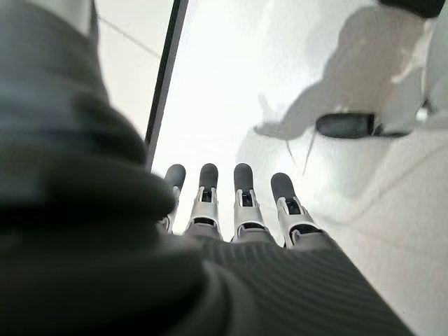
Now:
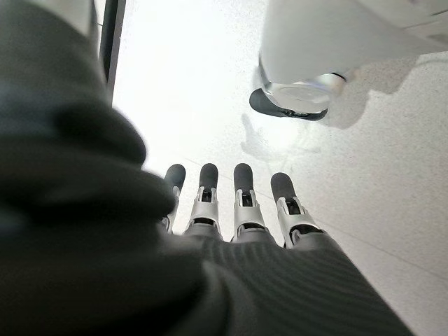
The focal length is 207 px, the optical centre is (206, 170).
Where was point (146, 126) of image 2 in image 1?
[199, 155]
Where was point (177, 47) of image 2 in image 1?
[238, 73]
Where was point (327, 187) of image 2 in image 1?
[436, 211]
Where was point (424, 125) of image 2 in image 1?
out of view
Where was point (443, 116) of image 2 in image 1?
out of view
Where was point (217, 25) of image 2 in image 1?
[282, 48]
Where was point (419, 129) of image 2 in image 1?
out of view
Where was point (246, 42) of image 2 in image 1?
[316, 60]
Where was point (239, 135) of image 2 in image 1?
[314, 156]
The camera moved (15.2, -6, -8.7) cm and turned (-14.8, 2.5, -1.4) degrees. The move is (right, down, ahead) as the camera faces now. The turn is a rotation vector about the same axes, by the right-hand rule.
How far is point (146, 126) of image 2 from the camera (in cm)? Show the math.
Match in image 1: (199, 155)
Lens distortion: small
Without the rotation = (199, 155) rotated by (14.8, -2.5, 1.4) degrees = (190, 99)
Disparity in x = 190 - 146 = 44 px
Pixels from centre = 190 - 206 = -16 px
Depth = (focal length * move right - pixels from centre * move ahead) / disparity = (207 * 15.2 - (-16) * (-8.7)) / 44 = (3146.4 - 139.2) / 44 = 3007.2 / 44 = 68.3 cm
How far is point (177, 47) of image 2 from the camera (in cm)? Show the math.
Match in image 1: (238, 73)
Lens distortion: small
Without the rotation = (238, 73) rotated by (14.8, -2.5, 1.4) degrees = (237, -1)
Disparity in x = 237 - 177 = 60 px
Pixels from centre = 237 - 206 = 31 px
Depth = (focal length * move right - pixels from centre * move ahead) / disparity = (207 * 15.2 - 31 * (-8.7)) / 60 = (3146.4 - (-269.7)) / 60 = 3416.1 / 60 = 56.9 cm
